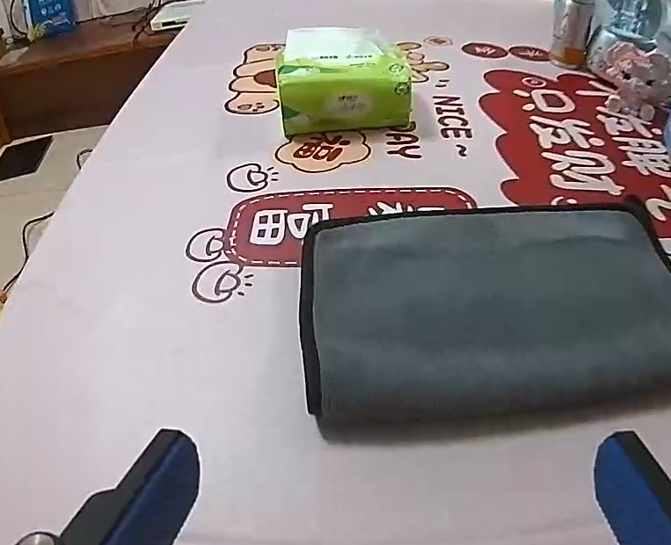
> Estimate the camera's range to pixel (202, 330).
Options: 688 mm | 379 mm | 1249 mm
379 mm
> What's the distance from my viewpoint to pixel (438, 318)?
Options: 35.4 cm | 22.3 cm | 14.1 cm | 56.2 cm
35.4 cm
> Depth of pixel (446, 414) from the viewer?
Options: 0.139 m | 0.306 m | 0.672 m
0.306 m
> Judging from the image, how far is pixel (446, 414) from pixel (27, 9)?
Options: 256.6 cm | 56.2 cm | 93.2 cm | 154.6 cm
256.6 cm
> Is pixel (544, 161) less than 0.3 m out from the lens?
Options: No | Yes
No
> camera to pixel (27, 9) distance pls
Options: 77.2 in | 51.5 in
77.2 in
